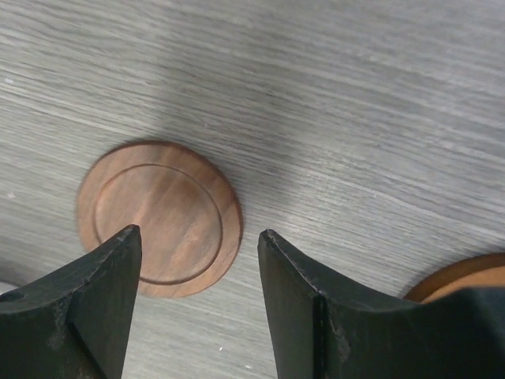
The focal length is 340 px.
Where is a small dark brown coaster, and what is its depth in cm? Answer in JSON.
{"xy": [155, 187], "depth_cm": 17.2}
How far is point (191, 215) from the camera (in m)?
0.174
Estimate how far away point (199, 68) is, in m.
0.155
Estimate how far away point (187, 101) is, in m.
0.161
